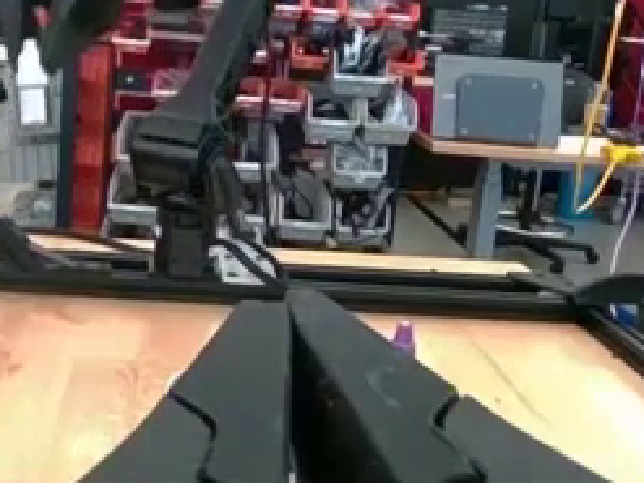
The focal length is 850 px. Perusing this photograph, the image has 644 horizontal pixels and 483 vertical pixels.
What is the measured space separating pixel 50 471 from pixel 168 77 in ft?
6.083

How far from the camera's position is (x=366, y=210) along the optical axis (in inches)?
93.73

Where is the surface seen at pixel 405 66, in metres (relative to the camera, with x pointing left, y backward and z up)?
(-0.223, -2.348, 0.482)

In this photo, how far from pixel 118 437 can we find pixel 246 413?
18.52 inches

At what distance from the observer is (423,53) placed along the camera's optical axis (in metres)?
2.394

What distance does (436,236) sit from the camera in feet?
11.680

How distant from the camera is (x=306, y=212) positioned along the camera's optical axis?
233.3cm

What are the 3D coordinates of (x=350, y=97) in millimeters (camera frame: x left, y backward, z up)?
(-71, -2283, 386)

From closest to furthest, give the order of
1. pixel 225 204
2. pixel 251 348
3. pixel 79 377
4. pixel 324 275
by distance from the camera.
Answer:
pixel 251 348 < pixel 79 377 < pixel 225 204 < pixel 324 275

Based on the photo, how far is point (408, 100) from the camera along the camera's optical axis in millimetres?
2335

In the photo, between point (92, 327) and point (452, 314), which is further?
point (452, 314)

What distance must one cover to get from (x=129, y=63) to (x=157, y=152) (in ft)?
5.467

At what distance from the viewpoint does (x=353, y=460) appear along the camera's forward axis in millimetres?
77

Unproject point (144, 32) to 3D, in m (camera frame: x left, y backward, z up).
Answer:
(0.478, -2.208, 0.562)

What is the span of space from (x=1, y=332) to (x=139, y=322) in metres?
0.113

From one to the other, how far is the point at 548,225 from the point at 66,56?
3.552 metres

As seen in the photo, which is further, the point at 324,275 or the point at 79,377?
the point at 324,275

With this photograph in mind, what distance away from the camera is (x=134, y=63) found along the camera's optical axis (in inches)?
89.04

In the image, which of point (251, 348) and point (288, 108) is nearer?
point (251, 348)

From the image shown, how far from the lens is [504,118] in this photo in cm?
234.5

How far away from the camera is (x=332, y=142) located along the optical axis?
2.280 m

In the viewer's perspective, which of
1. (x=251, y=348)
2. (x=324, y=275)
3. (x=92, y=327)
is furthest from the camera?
(x=324, y=275)

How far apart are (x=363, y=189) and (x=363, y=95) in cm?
25.7
